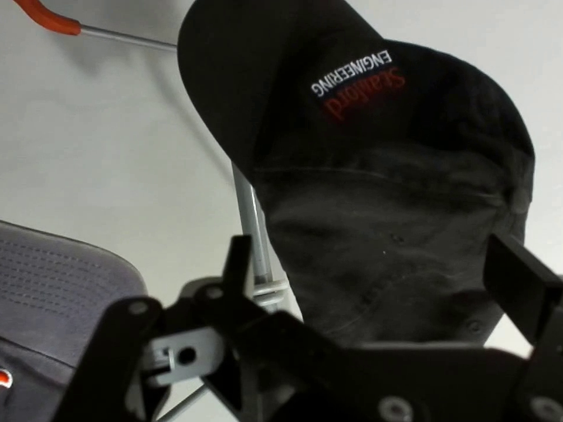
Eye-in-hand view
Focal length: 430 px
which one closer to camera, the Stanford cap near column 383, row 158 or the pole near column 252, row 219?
The Stanford cap.

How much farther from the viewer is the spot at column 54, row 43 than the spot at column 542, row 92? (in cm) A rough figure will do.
12 cm.

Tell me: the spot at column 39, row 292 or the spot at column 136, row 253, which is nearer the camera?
The spot at column 39, row 292.

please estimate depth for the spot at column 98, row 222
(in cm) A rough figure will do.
72 cm.

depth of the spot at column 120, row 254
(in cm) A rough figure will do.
71 cm.

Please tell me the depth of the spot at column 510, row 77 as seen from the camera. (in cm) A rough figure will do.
65 cm.

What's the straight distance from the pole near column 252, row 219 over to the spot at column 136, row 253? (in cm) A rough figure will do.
27 cm.

